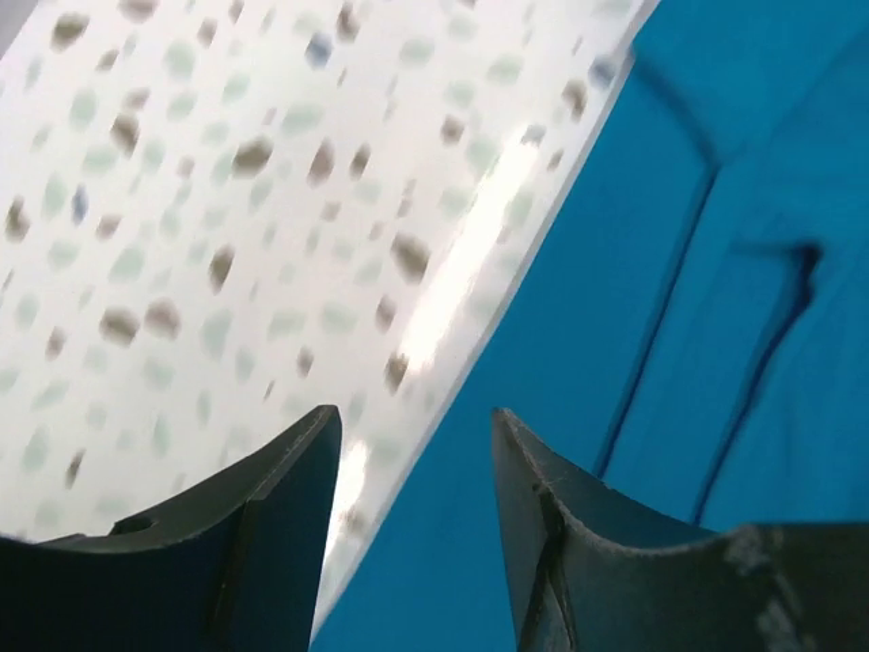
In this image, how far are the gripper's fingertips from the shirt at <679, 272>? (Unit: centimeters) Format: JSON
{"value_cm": 19.1}
